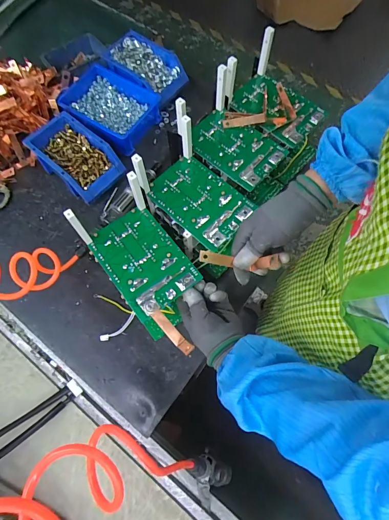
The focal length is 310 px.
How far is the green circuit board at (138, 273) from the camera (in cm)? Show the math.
Edge pixels: (106, 225), (180, 321)
Real size ~ 18.5 cm
Size in the image = sqrt((180 - 106)**2 + (321 - 225)**2) = 121 px
Depth = focal length * real size / size in the image = 310 * 18.5 / 121 = 47.4 cm
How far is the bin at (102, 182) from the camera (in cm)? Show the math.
Edge pixels: (41, 127), (112, 186)
Real size ~ 19.6 cm
Size in the image = sqrt((112 - 41)**2 + (186 - 127)**2) = 92 px
Depth = focal length * real size / size in the image = 310 * 19.6 / 92 = 66.0 cm
